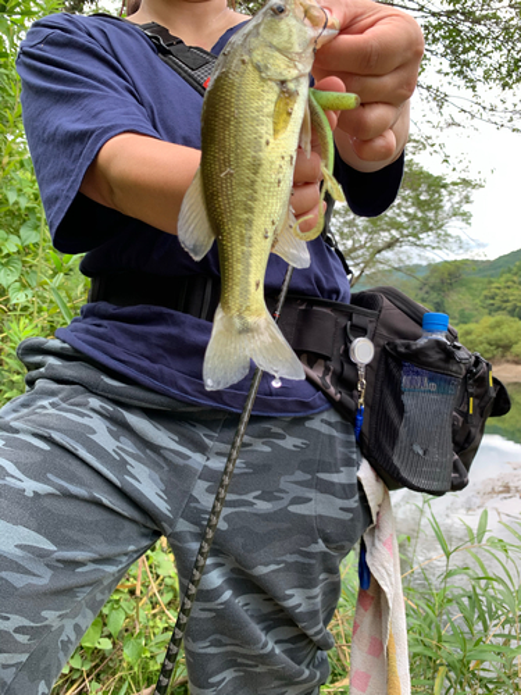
What's the 3D distance the point at (221,156) to the shoulder strap located at (177,53)?
(1) 74.5cm
(2) 36.7cm
=> (2) 36.7cm
How far away from the viewer does the navy blue t-shirt located at (163,107) sit?
(1) 182.9cm
(2) 91.1cm
=> (2) 91.1cm
quick q: the fishing waist bag located at (399,387) under 50cm from the cam?
(1) No
(2) Yes
=> (1) No
Pick the farther one: the black waist belt located at (209,299) or the point at (221,156).
(1) the point at (221,156)
(2) the black waist belt located at (209,299)
=> (2) the black waist belt located at (209,299)
Say the depth of the shoulder strap located at (177,53).
(1) 96.0cm
(2) 45.8cm
(3) 66.3cm
=> (1) 96.0cm
